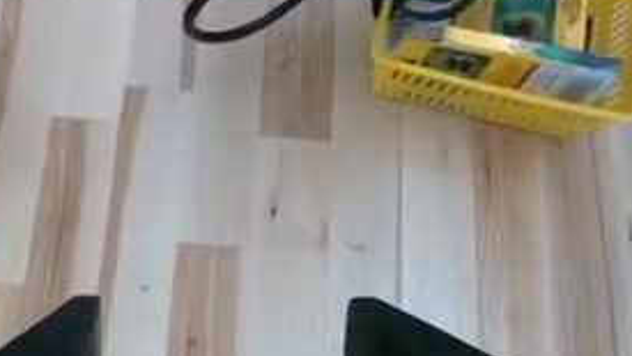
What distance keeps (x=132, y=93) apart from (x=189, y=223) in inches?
3.75

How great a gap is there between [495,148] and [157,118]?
213mm

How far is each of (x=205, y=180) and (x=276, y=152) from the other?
0.049 meters

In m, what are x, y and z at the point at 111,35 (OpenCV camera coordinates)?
(-0.135, -0.095, 0.480)

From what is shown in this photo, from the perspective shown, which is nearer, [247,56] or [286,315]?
[286,315]

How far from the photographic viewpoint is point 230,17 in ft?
1.643

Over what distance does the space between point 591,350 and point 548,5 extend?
20.5 centimetres

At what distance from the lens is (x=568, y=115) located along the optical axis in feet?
1.580

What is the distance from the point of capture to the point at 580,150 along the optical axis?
0.511 meters

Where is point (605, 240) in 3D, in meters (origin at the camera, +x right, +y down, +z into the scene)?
(0.169, 0.038, 0.491)

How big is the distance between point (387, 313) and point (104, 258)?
352 millimetres

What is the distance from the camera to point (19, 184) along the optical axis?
1.415 feet

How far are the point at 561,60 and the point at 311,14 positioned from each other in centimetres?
15.6

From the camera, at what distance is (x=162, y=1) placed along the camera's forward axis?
496 millimetres

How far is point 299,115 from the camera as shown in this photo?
1.587 feet

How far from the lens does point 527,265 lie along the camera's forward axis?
0.475 meters

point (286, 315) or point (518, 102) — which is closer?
point (286, 315)

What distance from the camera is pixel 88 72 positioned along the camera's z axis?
0.467m

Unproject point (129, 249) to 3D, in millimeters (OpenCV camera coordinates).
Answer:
(-111, 42, 430)

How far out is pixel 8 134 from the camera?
0.441 metres
